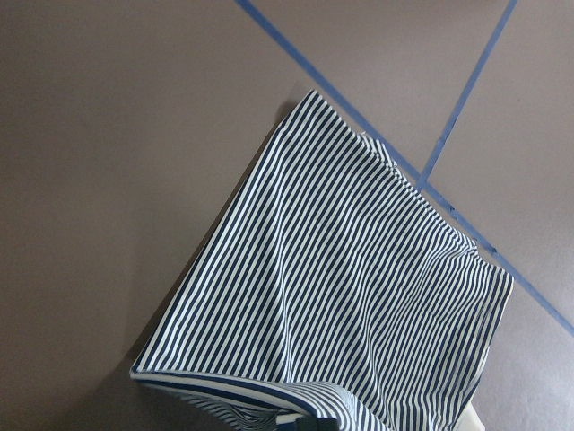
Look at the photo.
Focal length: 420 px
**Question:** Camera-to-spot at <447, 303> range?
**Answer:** 0.417 meters.

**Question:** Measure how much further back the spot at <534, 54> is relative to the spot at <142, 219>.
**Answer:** 0.242 meters.

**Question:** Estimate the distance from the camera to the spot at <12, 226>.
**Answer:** 0.275 meters.

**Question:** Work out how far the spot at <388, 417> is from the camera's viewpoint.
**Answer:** 0.371 meters.

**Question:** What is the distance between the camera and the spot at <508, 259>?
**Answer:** 0.482 meters.

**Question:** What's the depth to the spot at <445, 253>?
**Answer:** 0.422 meters.

